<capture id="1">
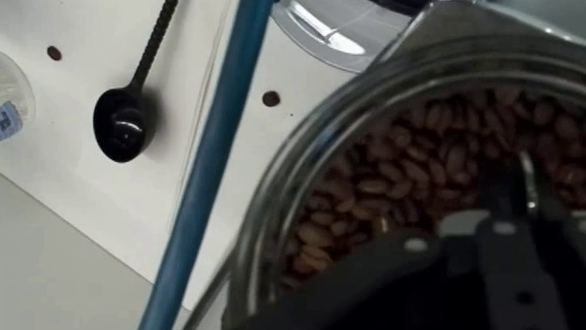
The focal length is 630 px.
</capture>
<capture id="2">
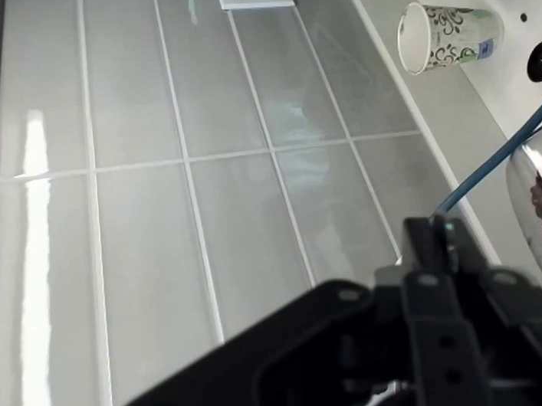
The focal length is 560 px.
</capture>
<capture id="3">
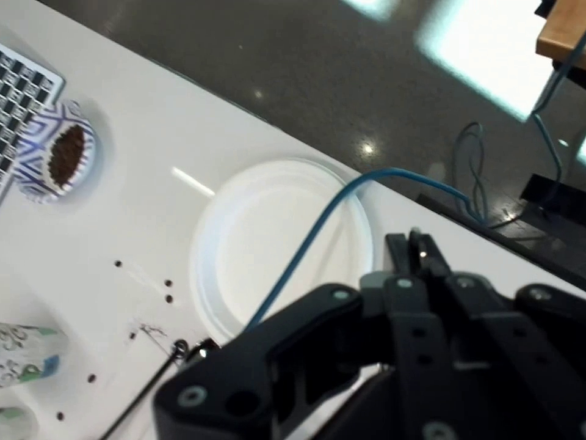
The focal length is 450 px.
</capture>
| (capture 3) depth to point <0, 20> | 0.863 m |
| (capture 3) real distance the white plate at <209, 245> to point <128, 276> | 0.136 m |
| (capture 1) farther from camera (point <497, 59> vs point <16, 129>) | point <16, 129> |
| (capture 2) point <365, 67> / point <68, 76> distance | 0.397 m |
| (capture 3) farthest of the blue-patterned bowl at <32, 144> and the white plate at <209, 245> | the blue-patterned bowl |
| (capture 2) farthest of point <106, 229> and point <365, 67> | point <365, 67> |
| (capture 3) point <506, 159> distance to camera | 1.255 m |
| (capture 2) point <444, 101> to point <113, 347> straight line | 0.518 m |
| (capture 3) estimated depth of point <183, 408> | 0.084 m |
